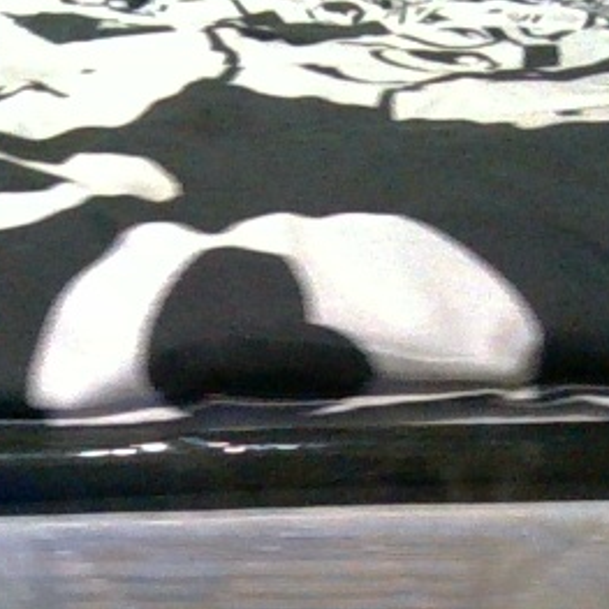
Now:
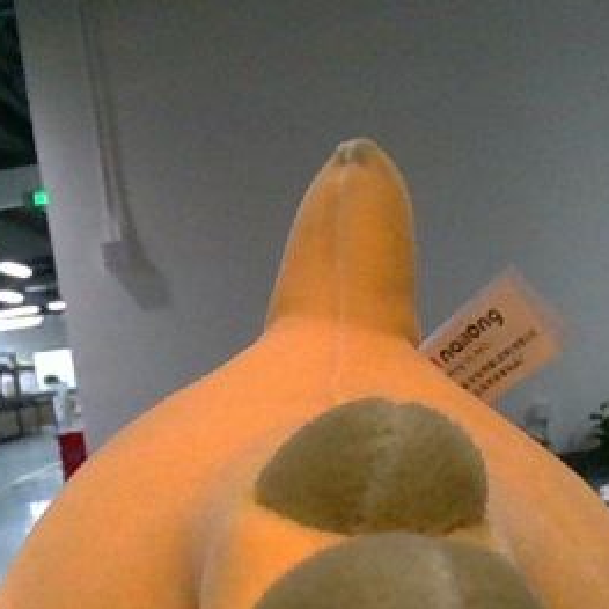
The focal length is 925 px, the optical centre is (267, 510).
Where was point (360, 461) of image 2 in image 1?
moved
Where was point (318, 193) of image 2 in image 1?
out of view
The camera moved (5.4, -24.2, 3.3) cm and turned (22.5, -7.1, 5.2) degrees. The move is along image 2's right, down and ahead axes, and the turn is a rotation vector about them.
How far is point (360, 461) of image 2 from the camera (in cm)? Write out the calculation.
In image 1: it moved, so can't triangulate
Depth by eye ~ 7.5 cm
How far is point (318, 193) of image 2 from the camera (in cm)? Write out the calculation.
In image 1: out of view, so can't triangulate
Depth by eye ~ 18.2 cm
